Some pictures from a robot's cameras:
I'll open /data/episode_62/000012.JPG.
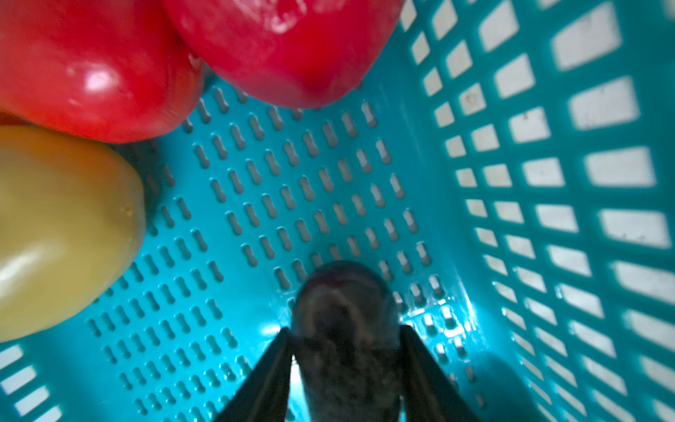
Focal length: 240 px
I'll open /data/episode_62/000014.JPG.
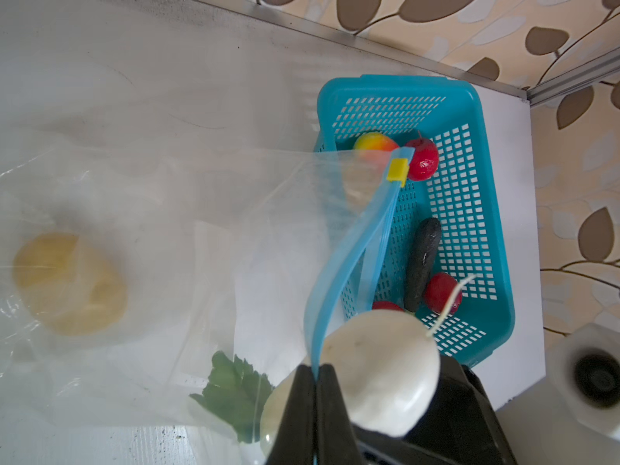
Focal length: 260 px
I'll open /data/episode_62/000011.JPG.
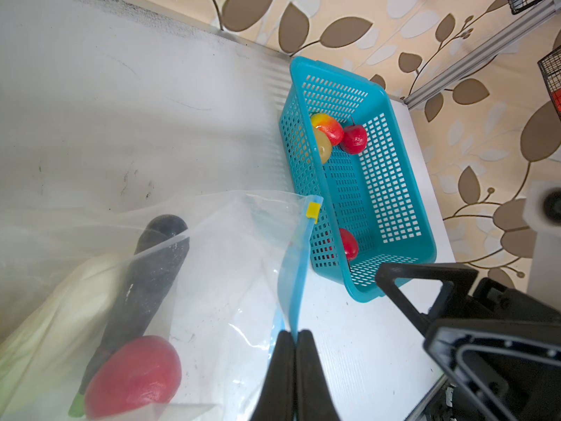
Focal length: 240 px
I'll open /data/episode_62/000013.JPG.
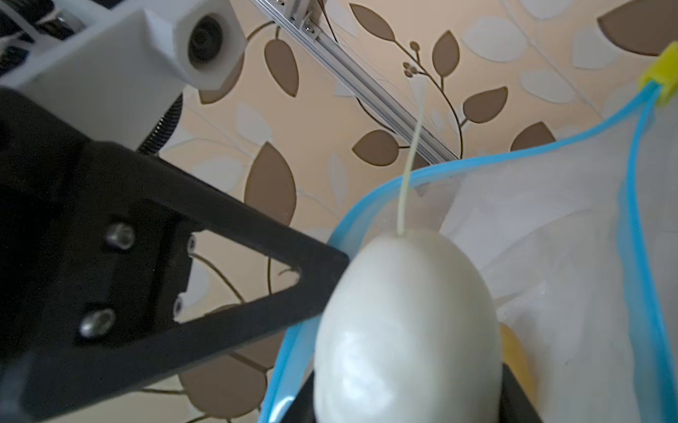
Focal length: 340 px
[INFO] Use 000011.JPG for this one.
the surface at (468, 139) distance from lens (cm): 69.2
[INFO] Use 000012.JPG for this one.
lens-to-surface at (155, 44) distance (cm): 6.4
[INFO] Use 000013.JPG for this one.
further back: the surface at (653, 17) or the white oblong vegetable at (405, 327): surface at (653, 17)
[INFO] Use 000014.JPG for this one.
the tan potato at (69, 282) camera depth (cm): 26.5
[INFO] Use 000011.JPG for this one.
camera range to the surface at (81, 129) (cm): 28.3
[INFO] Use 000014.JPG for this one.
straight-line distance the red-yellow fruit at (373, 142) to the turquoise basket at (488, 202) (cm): 18.7
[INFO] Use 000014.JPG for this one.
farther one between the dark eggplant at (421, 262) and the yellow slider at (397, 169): dark eggplant
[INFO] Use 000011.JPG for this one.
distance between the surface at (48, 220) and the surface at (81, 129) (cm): 10.1
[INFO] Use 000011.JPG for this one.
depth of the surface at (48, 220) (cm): 24.9
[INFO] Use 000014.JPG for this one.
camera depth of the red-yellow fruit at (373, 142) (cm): 36.3
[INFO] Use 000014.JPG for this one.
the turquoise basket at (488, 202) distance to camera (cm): 37.1
